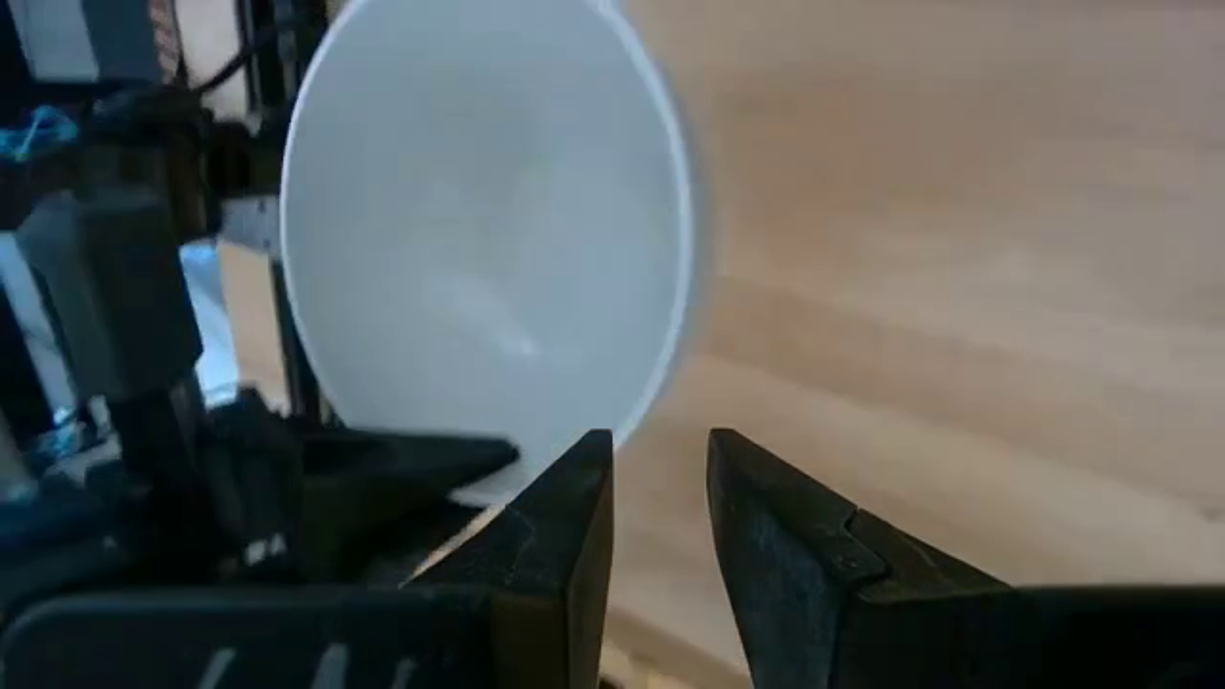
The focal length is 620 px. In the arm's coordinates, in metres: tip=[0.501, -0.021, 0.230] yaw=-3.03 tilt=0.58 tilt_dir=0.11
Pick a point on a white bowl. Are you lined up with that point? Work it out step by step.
White bowl: at (490, 232)
Where the gripper would land: (909, 253)
Offset right in the picture ~ -0.108 m
Offset up in the picture ~ 0.021 m
Picture right, in the arm's axes = (cos(yaw), sin(yaw)) = (cos(-3.03), sin(-3.03)) = (-0.994, -0.111)
Picture up, in the arm's axes = (-sin(yaw), cos(yaw)) = (0.111, -0.994)
Move = offset right * picture right + offset up * picture up = -0.108 * (-0.994, -0.111) + 0.021 * (0.111, -0.994) = (0.110, -0.009) m
Goal = tip + move = (0.501, -0.021) + (0.110, -0.009) = (0.611, -0.030) m
Distance to move = sqrt(0.110**2 + (-0.009)**2) = 0.110 m
Lined up (within 0.02 m)? 0.110 >= 0.02, so no
